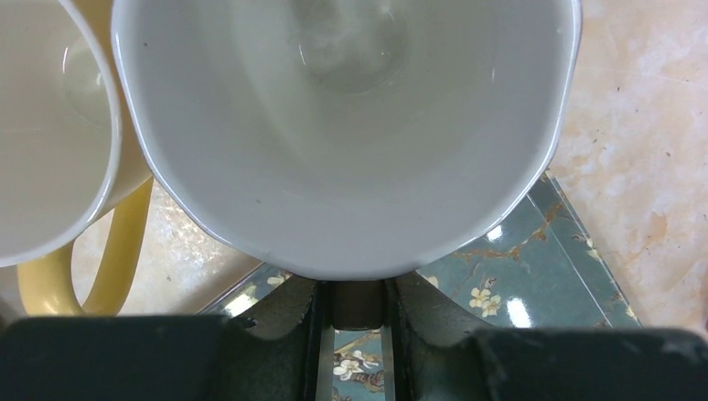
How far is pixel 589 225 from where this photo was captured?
0.234m

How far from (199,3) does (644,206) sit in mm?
260

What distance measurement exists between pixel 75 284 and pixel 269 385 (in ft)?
0.709

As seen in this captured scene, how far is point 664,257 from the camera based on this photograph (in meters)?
0.248

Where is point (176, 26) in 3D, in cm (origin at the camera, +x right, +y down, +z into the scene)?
(-3.5, -3.4, 7.7)

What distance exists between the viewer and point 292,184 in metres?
0.094

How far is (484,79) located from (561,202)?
14.1cm

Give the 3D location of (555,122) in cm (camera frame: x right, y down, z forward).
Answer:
(4.1, -1.6, 7.9)

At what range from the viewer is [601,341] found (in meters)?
0.033

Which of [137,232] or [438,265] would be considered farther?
[438,265]

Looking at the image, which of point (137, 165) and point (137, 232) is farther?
point (137, 232)

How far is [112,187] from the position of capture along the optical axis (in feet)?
0.320

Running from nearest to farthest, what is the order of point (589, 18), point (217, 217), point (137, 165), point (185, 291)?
point (217, 217), point (137, 165), point (589, 18), point (185, 291)

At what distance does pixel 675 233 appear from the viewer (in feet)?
0.793

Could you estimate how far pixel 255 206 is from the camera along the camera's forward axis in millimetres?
85

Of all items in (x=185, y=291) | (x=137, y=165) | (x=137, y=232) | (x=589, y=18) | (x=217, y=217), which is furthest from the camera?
(x=185, y=291)

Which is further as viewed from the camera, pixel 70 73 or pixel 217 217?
pixel 70 73

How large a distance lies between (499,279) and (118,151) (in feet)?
0.685

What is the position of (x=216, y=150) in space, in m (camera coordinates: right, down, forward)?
(-0.029, -0.011, 0.084)

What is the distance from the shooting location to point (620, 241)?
0.787 feet

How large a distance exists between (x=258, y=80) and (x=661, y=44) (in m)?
0.214

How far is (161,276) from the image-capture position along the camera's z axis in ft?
0.714

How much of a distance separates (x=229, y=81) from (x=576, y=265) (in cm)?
22.6
